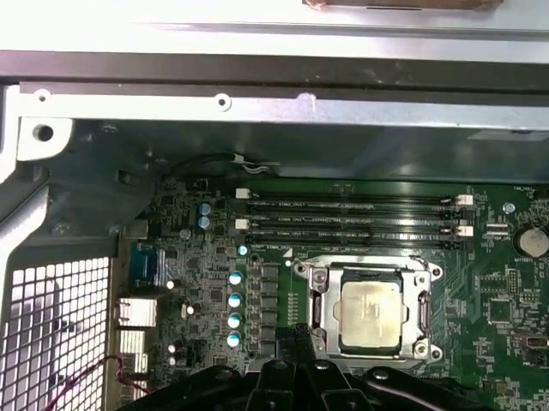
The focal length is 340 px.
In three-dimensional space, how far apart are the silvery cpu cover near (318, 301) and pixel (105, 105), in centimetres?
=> 18.3
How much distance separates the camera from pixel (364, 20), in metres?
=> 0.271
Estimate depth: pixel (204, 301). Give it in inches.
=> 9.3
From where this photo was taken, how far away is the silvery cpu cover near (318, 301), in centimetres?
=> 23.1
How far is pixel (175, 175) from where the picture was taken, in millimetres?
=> 241
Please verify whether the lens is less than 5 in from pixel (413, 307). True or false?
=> False.
